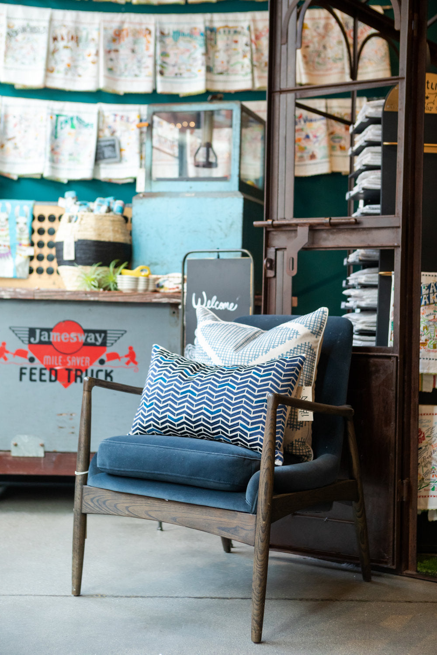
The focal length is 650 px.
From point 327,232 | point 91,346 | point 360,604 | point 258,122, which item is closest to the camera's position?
point 360,604

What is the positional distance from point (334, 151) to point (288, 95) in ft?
6.22

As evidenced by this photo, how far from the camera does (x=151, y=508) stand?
6.28 feet

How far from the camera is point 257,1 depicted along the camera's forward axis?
4.52 metres

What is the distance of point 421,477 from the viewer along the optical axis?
2.51m

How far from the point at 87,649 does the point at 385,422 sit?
4.18 ft

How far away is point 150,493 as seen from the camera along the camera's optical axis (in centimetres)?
190

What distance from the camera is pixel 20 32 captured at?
4.45 m

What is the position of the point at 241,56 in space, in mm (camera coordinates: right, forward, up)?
(159, 4449, 1846)

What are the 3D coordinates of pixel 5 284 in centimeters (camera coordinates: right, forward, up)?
(-143, 436, 28)

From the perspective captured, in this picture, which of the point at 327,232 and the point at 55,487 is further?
the point at 55,487

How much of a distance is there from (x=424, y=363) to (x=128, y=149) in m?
2.81

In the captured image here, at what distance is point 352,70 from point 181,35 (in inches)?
62.4

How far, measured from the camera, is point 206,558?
2.49 m

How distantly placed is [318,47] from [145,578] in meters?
3.53

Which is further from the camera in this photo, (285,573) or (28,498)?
(28,498)

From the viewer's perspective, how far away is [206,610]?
1.99m

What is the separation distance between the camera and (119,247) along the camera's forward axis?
3809mm

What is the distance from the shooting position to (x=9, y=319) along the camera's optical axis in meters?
3.22

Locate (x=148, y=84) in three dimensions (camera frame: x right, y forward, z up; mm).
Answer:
(-484, 4527, 1684)

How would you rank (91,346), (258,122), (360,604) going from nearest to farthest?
1. (360,604)
2. (91,346)
3. (258,122)

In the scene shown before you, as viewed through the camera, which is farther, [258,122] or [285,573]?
[258,122]

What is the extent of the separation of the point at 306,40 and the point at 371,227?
2384 millimetres
